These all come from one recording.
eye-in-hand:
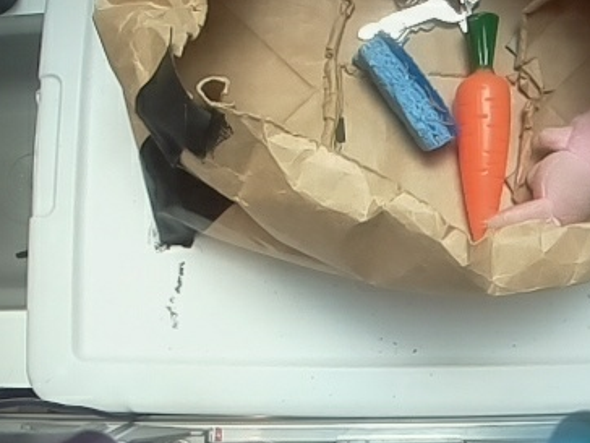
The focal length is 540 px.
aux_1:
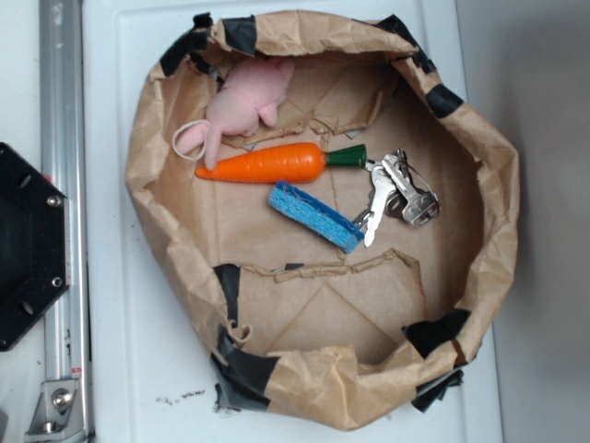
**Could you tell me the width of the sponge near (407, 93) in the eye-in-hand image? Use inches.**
1.0 inches

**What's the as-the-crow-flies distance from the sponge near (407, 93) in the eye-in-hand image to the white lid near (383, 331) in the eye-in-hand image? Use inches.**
5.1 inches

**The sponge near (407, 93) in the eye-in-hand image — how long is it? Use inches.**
2.9 inches

